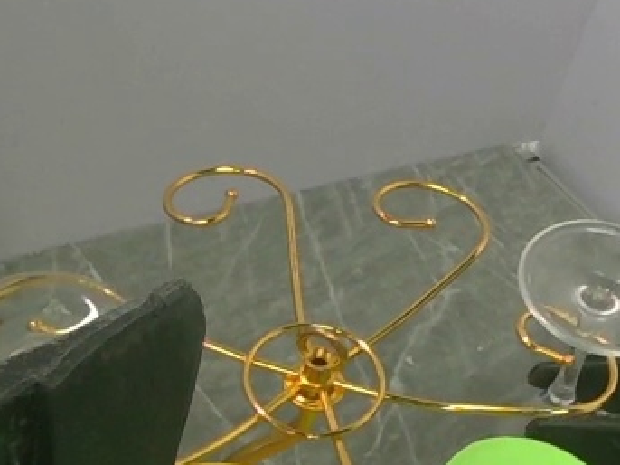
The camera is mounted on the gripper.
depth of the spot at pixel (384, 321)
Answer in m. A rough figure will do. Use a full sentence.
From the lens, the spot at pixel (384, 321) is about 0.77 meters away.

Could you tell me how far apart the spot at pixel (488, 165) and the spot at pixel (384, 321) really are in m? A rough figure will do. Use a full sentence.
The real-world distance between the spot at pixel (488, 165) and the spot at pixel (384, 321) is approximately 0.32 meters.

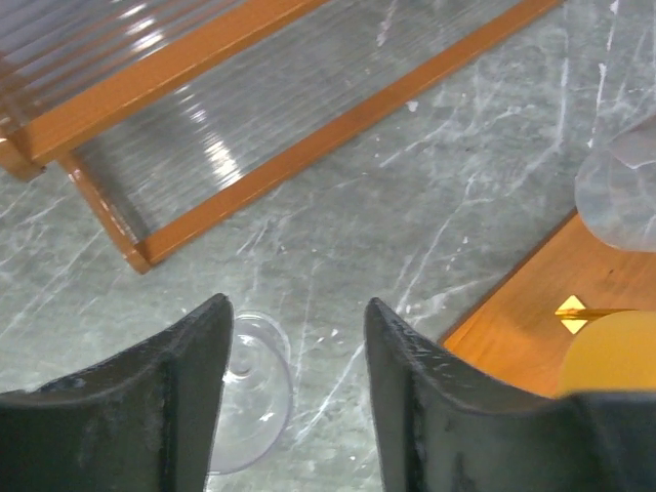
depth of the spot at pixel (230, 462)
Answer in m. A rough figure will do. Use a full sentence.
From the lens, the spot at pixel (230, 462) is about 0.35 meters away.

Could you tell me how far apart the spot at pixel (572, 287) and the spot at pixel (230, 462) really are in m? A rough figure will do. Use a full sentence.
The real-world distance between the spot at pixel (572, 287) and the spot at pixel (230, 462) is approximately 0.32 meters.

